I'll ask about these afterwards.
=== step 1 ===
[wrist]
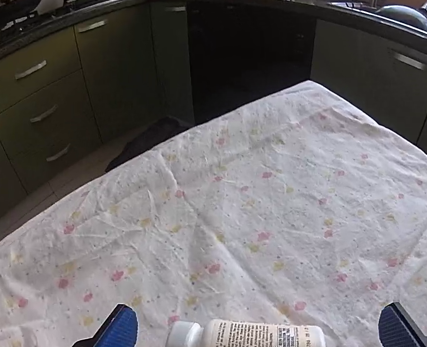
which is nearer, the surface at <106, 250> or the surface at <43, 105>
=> the surface at <106, 250>
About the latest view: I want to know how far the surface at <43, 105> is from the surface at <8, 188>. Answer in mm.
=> 405 mm
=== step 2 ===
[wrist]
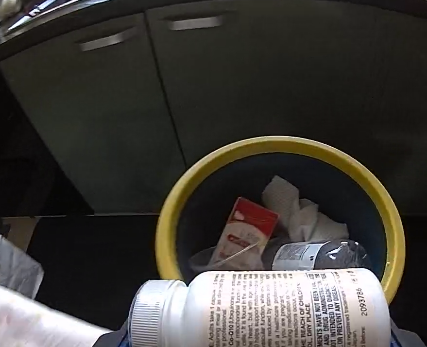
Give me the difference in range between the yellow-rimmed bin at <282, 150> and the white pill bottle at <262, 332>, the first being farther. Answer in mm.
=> 261 mm
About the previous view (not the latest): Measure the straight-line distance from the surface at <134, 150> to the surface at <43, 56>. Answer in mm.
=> 705 mm
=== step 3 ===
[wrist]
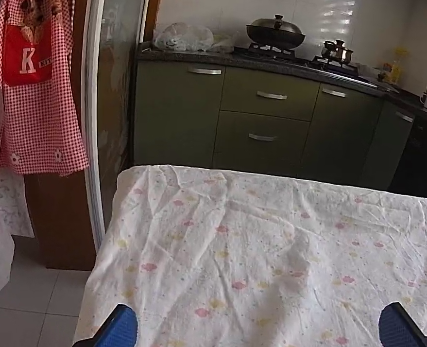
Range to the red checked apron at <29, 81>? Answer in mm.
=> 670 mm
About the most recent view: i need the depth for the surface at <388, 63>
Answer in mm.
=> 1818 mm
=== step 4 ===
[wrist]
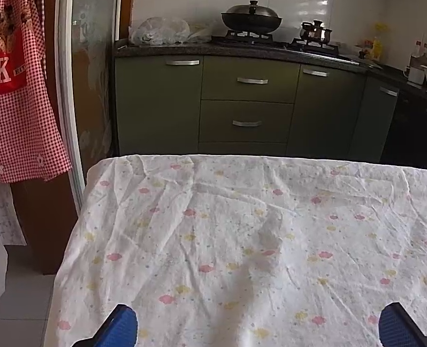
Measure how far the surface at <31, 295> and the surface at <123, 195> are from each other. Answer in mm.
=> 1031 mm
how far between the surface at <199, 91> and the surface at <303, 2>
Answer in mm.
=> 1030 mm
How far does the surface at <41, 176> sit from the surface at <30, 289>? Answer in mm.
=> 552 mm
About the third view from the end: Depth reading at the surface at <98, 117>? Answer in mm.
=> 693 mm
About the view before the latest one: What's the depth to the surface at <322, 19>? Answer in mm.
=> 1712 mm
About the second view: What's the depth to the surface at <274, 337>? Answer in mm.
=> 75 mm
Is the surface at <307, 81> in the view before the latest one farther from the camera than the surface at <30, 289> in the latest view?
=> yes
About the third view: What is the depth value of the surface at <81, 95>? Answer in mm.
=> 727 mm
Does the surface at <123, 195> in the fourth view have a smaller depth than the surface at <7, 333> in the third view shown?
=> yes
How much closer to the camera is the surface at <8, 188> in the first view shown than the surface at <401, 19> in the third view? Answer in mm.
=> 538 mm
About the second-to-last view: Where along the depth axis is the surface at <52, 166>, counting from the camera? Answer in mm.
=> 769 mm
